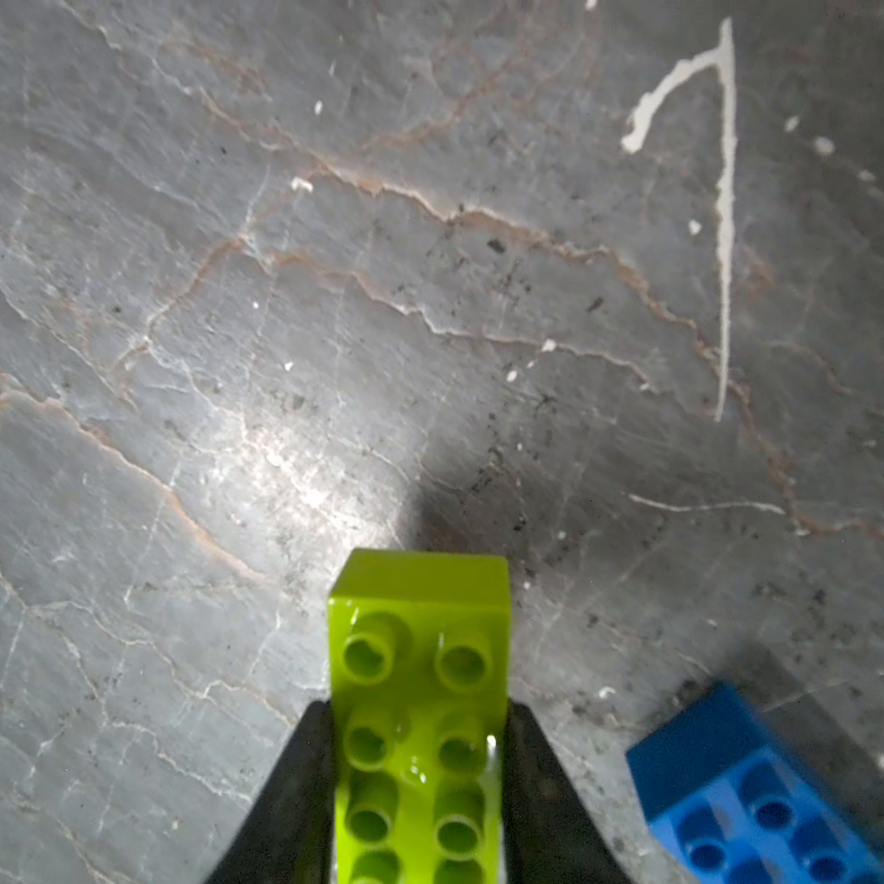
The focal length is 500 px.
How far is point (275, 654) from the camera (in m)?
0.13
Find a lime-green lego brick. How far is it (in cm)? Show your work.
Location: (421, 609)
Endpoints: (336, 716), (505, 716)
Size in the image = 505 - 336 = 169 px
Real size ≈ 2.9 cm
Depth = focal length · real size / size in the image = 500 · 2.9 / 169 = 8.6 cm
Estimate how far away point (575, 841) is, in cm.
6.2
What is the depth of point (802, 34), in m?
0.09
